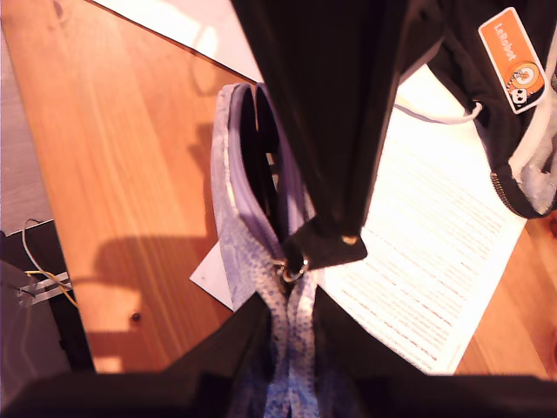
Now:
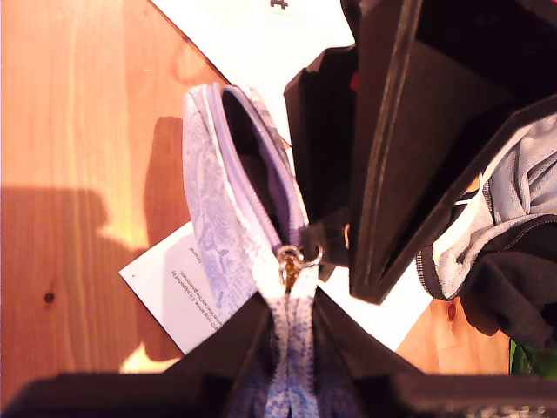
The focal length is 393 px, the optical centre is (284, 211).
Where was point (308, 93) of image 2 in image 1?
moved
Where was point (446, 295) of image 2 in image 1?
[541, 211]
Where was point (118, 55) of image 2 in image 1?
[132, 86]
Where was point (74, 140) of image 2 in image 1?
[118, 174]
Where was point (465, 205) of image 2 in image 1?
[533, 109]
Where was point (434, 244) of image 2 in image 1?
[510, 161]
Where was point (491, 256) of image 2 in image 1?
out of view
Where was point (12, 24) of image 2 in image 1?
[38, 93]
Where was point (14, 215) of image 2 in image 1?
[88, 253]
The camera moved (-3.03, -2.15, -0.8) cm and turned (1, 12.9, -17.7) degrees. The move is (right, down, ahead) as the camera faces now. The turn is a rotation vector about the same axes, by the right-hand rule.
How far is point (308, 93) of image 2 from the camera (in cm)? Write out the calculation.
Match in image 1: it moved, so can't triangulate
Depth by eye ≈ 15.4 cm
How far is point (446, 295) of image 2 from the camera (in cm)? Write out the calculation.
Match in image 1: (541, 211)
Lens distortion: small
Without the rotation = (541, 211) rotated by (-1, -12.9, 17.7) degrees = (419, 275)
Disparity in x = 419 - 446 = -27 px
Pixels from centre = 419 - 284 = 135 px
Depth = (focal length · move right - pixels from centre · move ahead) / disparity = (393 · (-3.03) - 135 · (-0.8)) / (-27) = (-1190.79 - (-108)) / (-27) = -1082.79 / (-27) = 40.1 cm
